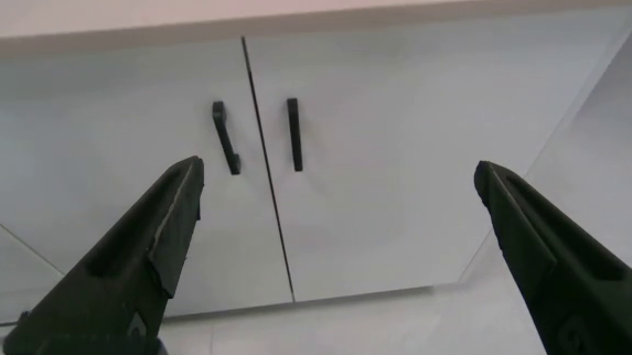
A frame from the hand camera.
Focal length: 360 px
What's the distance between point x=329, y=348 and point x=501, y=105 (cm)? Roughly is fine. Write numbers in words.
sixty centimetres

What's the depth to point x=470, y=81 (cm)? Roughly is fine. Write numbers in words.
thirty-eight centimetres

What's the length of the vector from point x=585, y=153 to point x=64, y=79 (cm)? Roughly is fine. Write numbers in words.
one hundred twenty-four centimetres

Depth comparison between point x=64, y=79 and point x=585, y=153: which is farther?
point x=585, y=153

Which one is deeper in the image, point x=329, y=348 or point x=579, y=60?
point x=329, y=348

